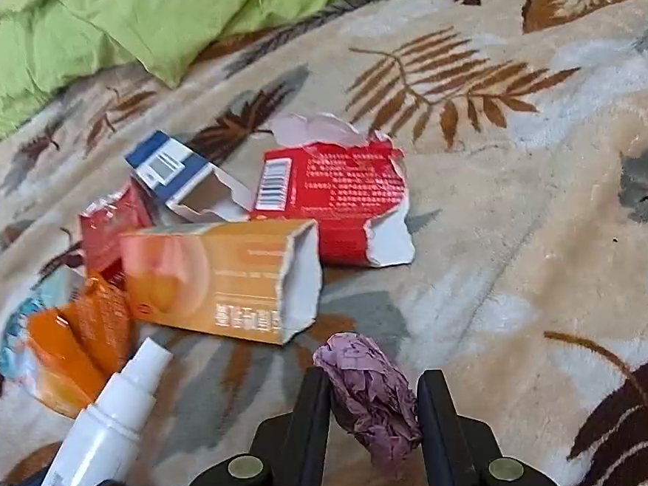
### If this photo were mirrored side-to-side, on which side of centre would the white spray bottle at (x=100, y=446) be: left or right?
Right

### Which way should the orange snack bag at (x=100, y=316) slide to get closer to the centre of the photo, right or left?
Right

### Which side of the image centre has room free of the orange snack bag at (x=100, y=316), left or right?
Right

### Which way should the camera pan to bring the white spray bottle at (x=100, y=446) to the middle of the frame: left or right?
Left

